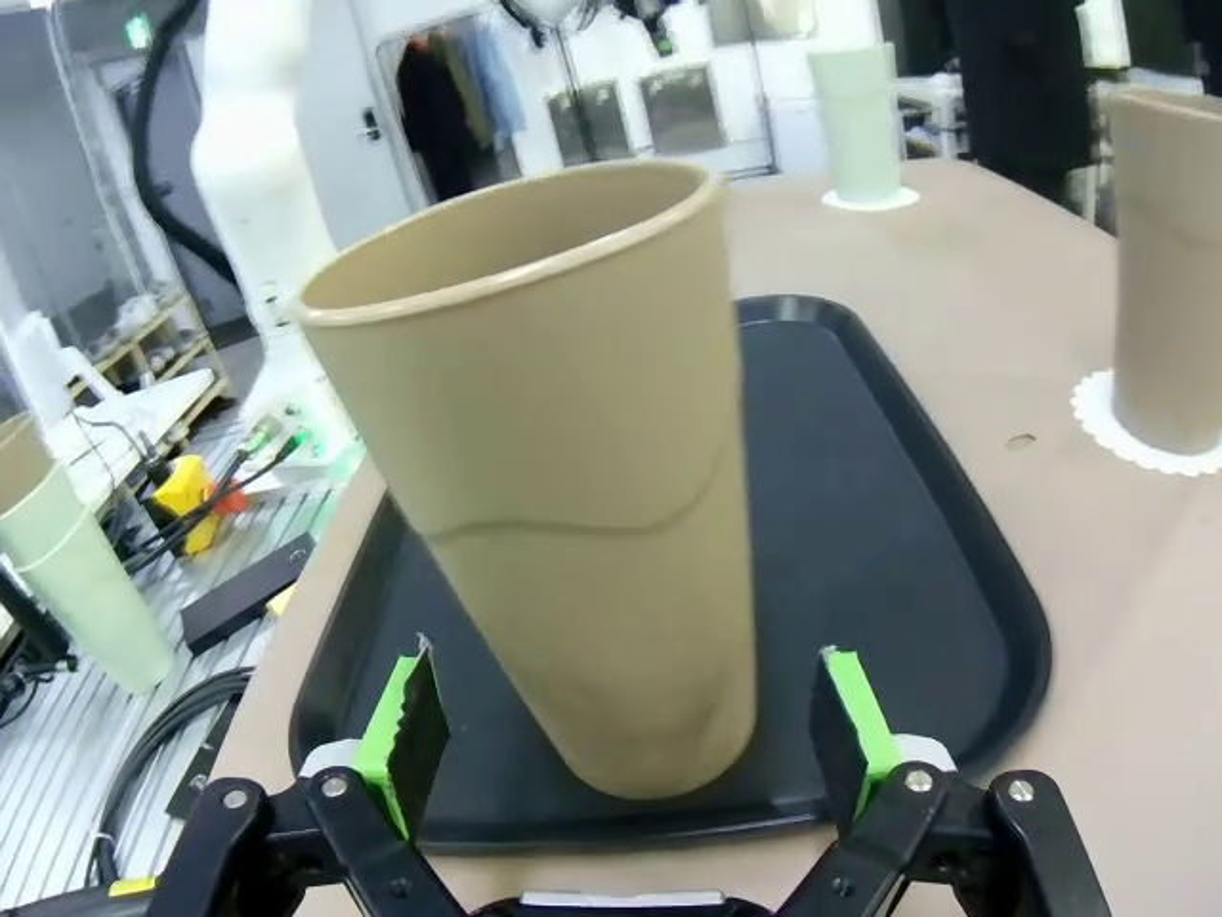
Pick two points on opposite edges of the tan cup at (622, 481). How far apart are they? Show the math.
Actual size ≈ 7.0 cm
Opposite edges: (400, 507), (743, 468)
Size in the image = √((743 − 400)² + (507 − 468)²) = 345 px
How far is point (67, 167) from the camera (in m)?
2.330
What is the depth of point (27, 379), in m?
0.598
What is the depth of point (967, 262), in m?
0.456
